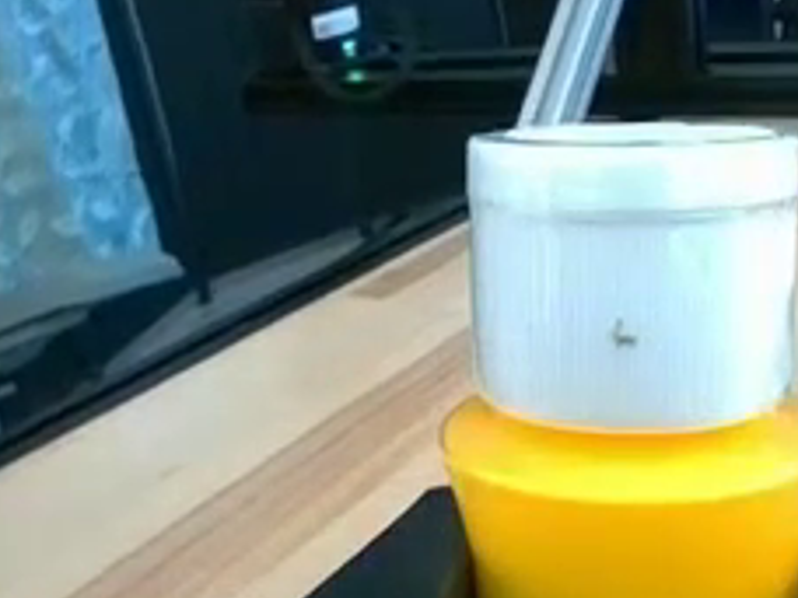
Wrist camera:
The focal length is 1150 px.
Operator: State which way the yellow paint bottle must move sideways for it to be horizontally centred in the photo.
Robot: left
Operator: Which way must the white cap @ (631, 211) move to be centred horizontally in the photo, right or left?
Robot: left
Operator: On the screen, to get to the white cap @ (631, 211), which vertical direction does the yellow paint bottle need to take?
Robot: up
